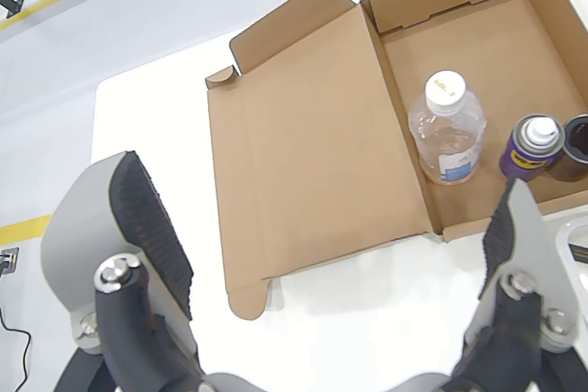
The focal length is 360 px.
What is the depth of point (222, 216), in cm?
49.0
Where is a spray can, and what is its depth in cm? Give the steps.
Position in the image: (536, 138)
Edges: (509, 138), (555, 158)
Apparent size = sqrt((555 - 509)^2 + (158 - 138)^2) = 50 px
Real size: about 4.3 cm
Distance = focal length * real size / apparent size = 360 * 4.3 / 50 = 31.0 cm
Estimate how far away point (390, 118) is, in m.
0.41
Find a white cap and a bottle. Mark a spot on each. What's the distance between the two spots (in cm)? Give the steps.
White cap: pixel (446, 90), depth: about 27.3 cm
Bottle: pixel (446, 121), depth: about 29.6 cm
Offset in the image plane: about 2.2 cm
Depth offset = 29.6 - 27.3 = 2.3 cm
Straight-line distance = sqrt(offset in the image plane^2 + depth offset^2) = sqrt(2.2^2 + 2.3^2) = 3.2 cm
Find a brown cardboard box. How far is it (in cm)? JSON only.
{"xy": [315, 157], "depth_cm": 44.8}
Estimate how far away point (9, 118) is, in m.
2.00
